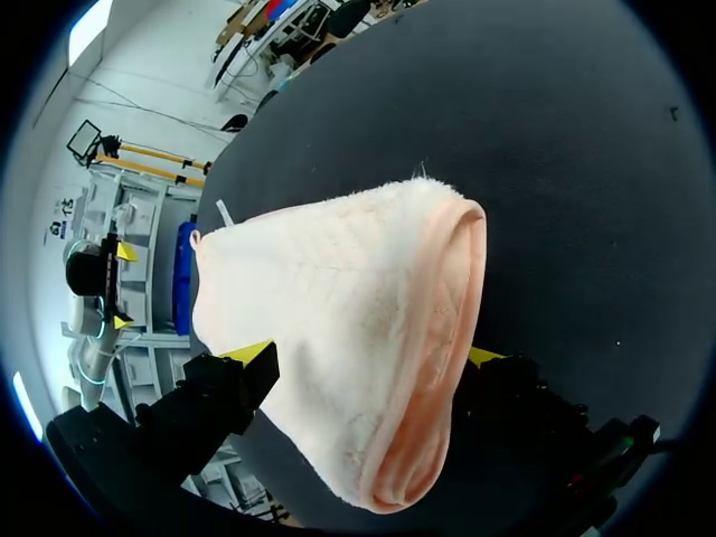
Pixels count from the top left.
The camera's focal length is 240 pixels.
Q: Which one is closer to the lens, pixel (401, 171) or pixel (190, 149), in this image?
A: pixel (401, 171)
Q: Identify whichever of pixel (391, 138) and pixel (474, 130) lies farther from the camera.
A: pixel (391, 138)
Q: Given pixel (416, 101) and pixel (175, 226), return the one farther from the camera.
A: pixel (175, 226)
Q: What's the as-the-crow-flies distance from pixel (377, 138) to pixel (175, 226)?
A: about 227.7 centimeters
